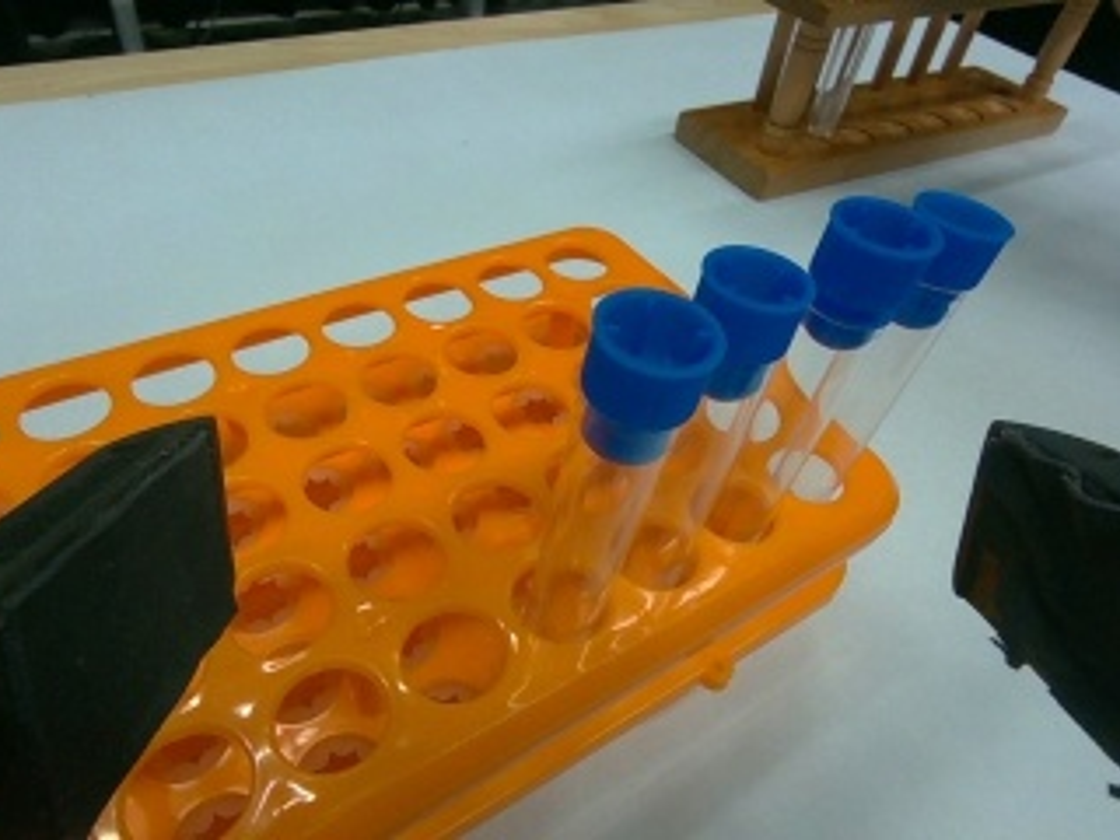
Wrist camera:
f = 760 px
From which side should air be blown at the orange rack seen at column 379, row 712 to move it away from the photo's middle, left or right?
Right.
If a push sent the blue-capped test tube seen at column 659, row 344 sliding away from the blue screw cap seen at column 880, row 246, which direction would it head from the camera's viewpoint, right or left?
Left.
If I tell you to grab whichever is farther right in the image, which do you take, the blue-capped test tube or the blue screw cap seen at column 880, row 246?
The blue screw cap.
